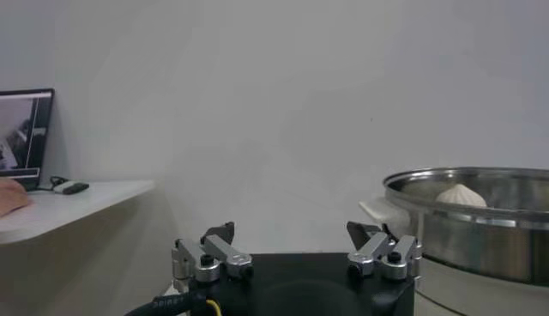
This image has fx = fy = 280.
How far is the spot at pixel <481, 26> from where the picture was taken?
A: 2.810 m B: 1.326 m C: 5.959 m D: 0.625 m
D
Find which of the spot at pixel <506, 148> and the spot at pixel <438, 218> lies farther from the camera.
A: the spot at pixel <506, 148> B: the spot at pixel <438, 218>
A
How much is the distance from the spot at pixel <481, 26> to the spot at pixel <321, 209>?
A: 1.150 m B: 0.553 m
B
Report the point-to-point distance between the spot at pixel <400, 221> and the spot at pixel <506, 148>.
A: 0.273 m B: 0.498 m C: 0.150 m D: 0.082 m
B
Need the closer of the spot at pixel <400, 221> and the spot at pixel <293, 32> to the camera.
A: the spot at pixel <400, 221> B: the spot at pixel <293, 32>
A
